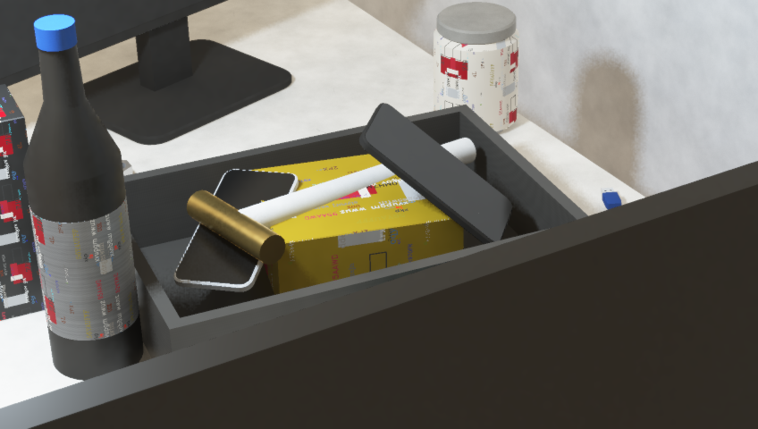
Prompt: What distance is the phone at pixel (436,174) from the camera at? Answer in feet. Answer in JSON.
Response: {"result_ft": 4.5}

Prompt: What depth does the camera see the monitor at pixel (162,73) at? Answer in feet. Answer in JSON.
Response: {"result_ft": 5.8}

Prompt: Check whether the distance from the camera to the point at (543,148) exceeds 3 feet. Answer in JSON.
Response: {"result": true}

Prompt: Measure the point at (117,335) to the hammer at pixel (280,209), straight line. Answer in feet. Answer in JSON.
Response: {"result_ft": 0.6}

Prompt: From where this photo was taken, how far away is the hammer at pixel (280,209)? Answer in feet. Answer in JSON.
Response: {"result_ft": 4.5}

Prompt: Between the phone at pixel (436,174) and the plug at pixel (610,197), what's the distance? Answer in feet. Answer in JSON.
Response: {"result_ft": 0.8}

